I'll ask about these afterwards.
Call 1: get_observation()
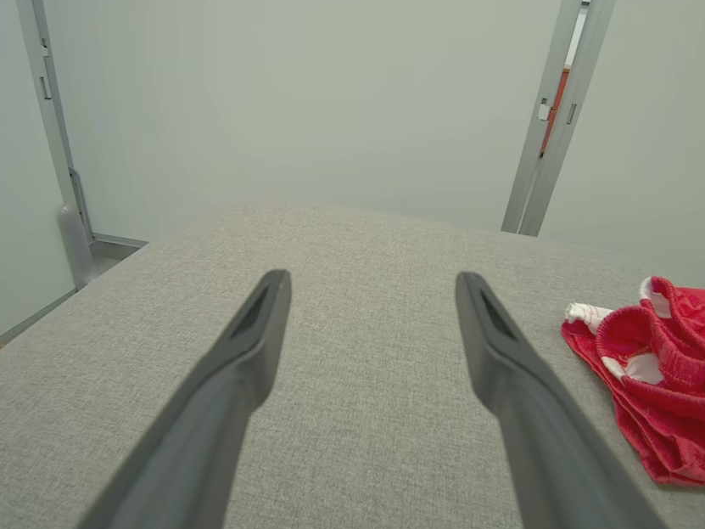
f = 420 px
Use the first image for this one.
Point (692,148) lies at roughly 27.6 inches from the camera.
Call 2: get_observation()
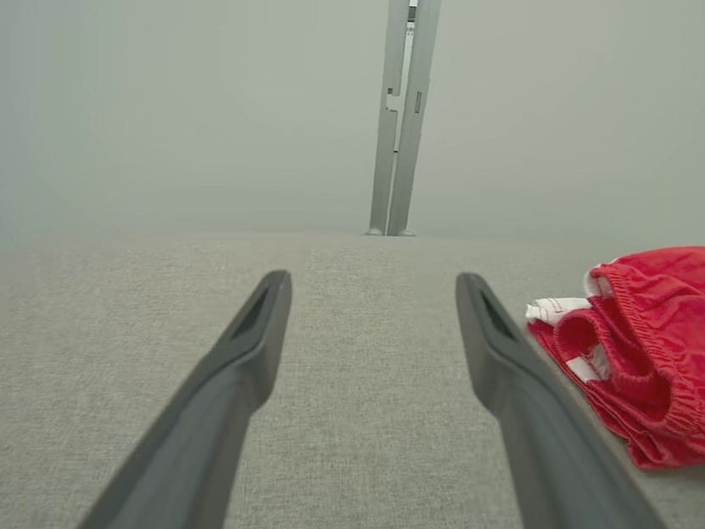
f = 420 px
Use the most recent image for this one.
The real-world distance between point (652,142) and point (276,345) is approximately 37.5 inches.
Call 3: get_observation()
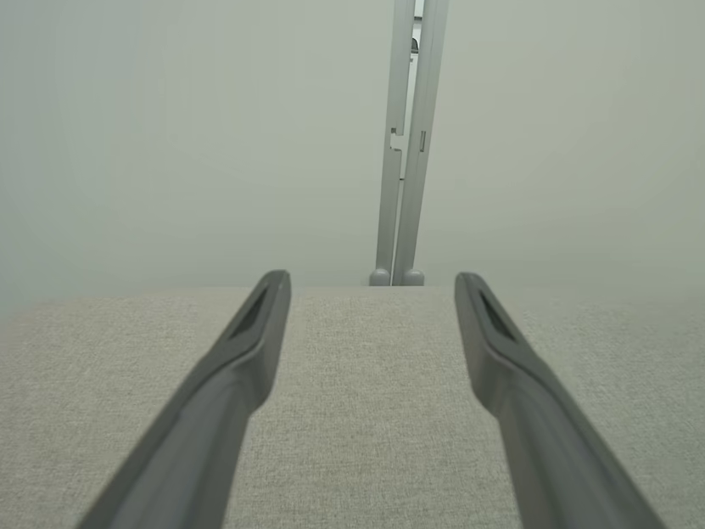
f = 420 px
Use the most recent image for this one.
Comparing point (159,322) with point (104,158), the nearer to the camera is point (159,322).
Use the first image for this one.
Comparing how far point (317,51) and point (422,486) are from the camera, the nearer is point (422,486).
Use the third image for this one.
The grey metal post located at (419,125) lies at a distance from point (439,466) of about 22.5 inches.
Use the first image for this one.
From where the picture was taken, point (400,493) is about 8.6 inches away.
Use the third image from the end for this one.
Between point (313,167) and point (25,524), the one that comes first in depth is point (25,524).
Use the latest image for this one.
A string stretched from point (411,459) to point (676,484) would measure 6.6 inches.
